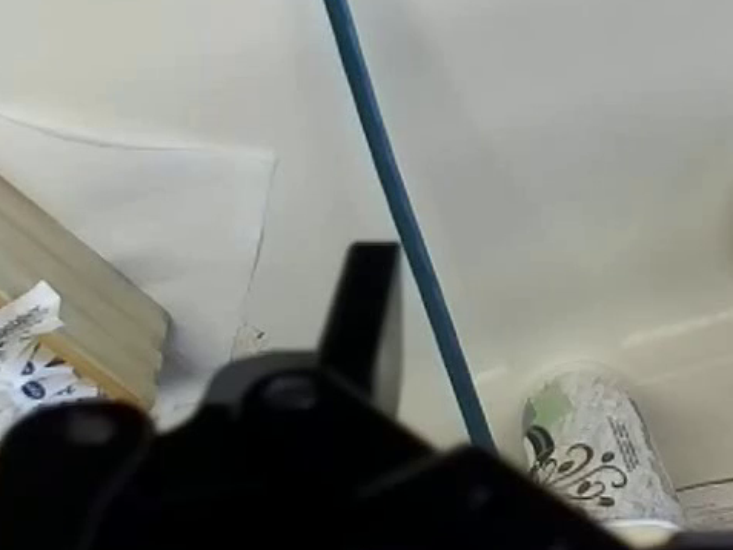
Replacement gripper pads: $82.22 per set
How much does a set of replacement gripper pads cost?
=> $82.22 per set
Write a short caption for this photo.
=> A dark gripper hovers over a pale surface with a few objects around it.
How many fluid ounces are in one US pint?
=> 16 fluid ounces
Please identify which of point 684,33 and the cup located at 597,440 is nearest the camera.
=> point 684,33
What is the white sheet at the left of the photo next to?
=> The white sheet is next to a light wooden object.
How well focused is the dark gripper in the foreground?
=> It is blurry.
